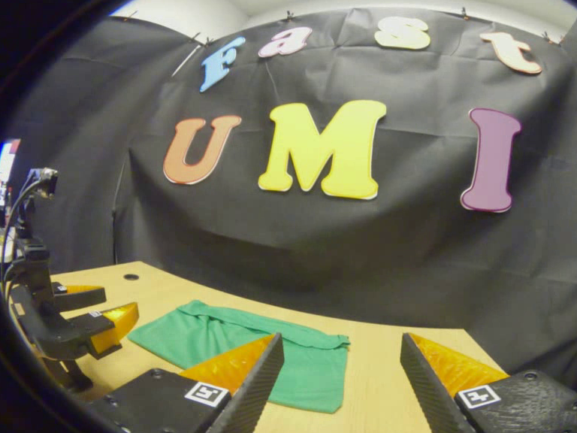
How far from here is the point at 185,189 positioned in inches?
30.98

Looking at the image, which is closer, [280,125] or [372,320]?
[372,320]

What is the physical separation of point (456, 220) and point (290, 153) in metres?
0.491

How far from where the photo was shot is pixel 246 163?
73.1cm

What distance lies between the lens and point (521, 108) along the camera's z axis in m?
0.354

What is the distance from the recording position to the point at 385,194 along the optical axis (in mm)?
542

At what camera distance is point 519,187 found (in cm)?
37.8

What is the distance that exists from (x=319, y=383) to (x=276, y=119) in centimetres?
77.1

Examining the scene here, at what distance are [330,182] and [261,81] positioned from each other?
54.5cm

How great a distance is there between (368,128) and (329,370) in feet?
2.084

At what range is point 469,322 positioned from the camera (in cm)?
44.1

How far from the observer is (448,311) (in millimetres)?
479

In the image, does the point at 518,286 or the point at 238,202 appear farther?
the point at 238,202

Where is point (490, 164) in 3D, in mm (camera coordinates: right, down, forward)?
(469, -158, 411)

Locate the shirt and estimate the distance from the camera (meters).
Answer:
(306, 364), 0.348 meters

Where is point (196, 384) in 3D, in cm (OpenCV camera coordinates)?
(-4.5, 7.6, 7.1)

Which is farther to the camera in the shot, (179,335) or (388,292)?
(388,292)

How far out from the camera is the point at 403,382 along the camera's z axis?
0.931ft
